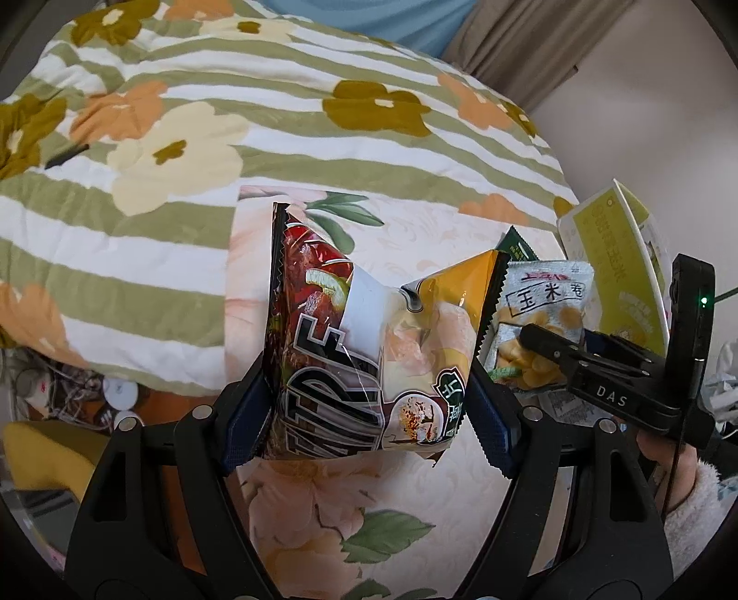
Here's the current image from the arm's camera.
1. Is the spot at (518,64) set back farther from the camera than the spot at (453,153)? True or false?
true
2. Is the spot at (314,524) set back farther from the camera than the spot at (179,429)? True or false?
true
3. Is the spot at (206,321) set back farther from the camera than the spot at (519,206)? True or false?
false
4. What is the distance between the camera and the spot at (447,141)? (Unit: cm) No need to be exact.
about 66 centimeters
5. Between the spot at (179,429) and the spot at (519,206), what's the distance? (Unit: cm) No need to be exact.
about 86 centimeters
